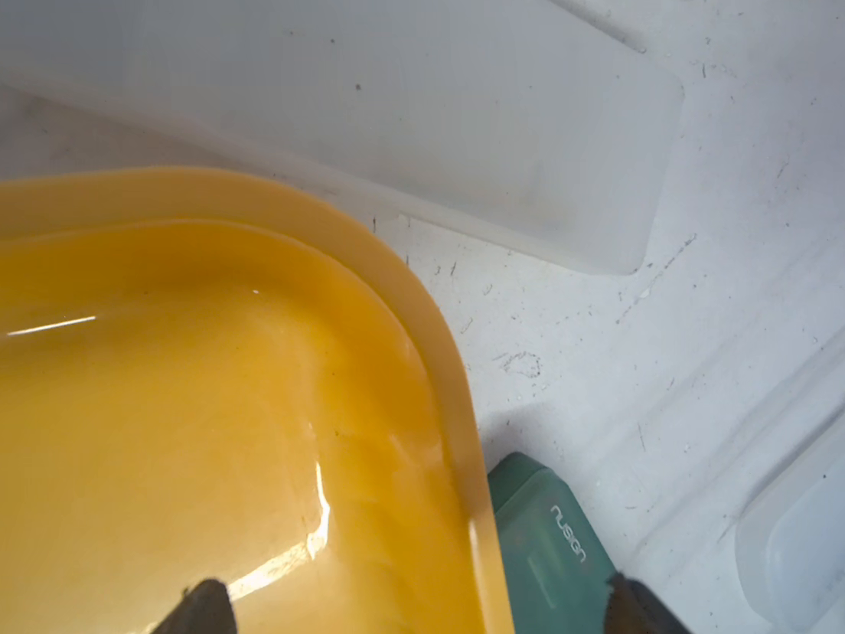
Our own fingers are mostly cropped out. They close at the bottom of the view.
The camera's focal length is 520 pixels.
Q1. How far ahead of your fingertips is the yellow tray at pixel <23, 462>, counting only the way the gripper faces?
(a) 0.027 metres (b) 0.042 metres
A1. (b)

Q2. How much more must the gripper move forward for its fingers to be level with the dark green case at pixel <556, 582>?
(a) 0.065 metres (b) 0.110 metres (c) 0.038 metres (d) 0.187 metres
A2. (a)

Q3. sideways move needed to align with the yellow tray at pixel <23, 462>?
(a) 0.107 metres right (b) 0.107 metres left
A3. (b)

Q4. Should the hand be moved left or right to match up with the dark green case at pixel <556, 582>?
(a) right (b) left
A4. (a)

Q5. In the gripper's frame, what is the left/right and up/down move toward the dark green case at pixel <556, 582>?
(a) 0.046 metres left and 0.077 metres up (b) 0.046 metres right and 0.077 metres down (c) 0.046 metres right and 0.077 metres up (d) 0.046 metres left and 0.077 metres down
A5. (b)

